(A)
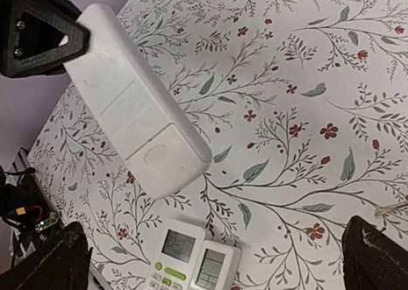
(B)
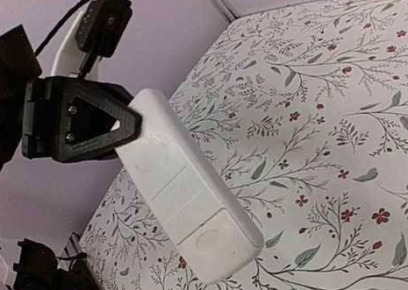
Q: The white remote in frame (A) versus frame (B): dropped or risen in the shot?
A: Risen
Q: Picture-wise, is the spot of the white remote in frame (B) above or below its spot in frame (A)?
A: Below
